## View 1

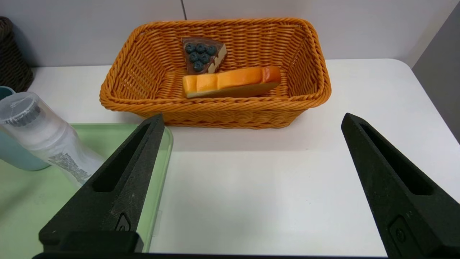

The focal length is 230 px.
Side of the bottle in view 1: left.
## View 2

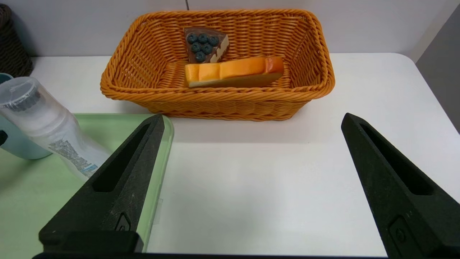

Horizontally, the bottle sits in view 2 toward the left.
